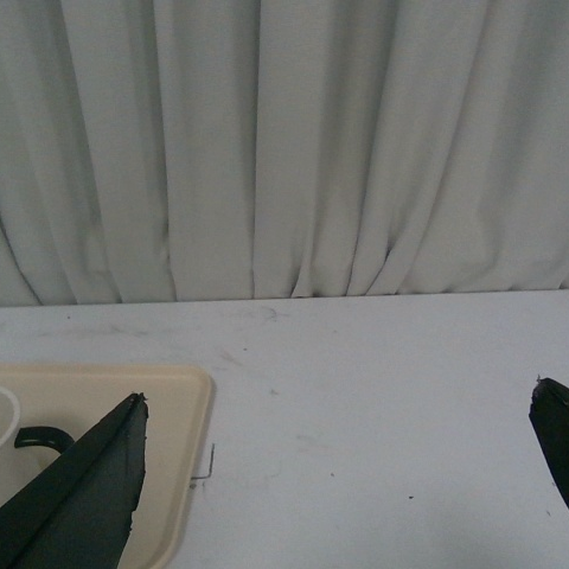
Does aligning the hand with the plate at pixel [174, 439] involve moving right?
No.
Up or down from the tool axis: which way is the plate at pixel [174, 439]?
Down.
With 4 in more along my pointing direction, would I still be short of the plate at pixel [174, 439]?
Yes.
